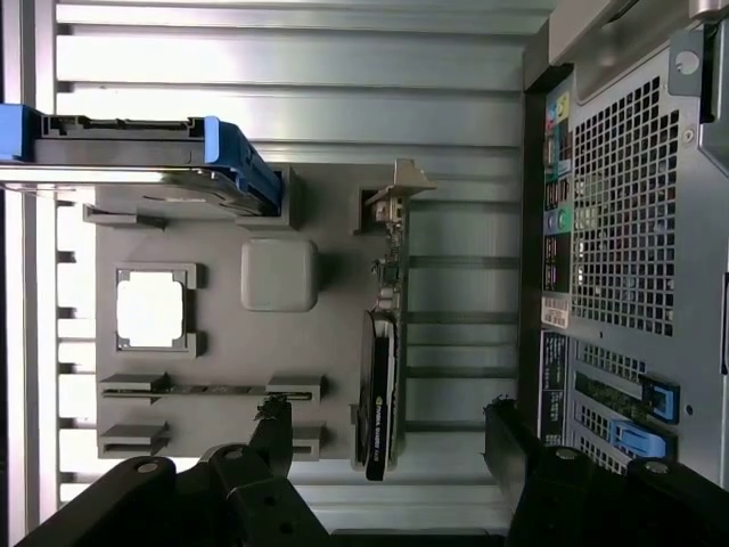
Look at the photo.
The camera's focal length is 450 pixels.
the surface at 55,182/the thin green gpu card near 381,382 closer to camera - The surface at 55,182.
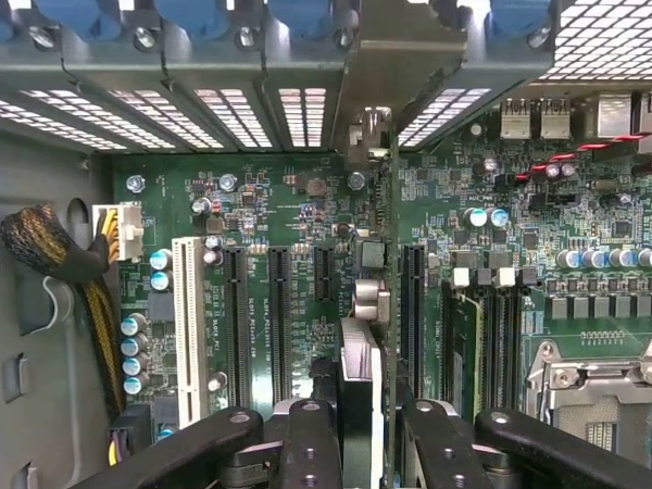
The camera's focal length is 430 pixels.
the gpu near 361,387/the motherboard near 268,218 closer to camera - The gpu.
